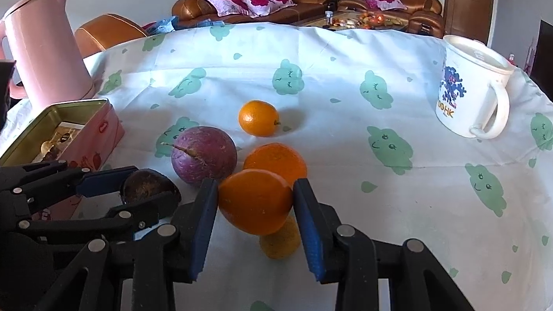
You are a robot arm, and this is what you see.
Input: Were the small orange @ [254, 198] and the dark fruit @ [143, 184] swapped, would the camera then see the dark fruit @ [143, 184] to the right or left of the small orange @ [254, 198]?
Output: Right
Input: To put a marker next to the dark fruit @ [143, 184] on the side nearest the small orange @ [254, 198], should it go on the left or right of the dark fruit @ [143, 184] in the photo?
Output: Right
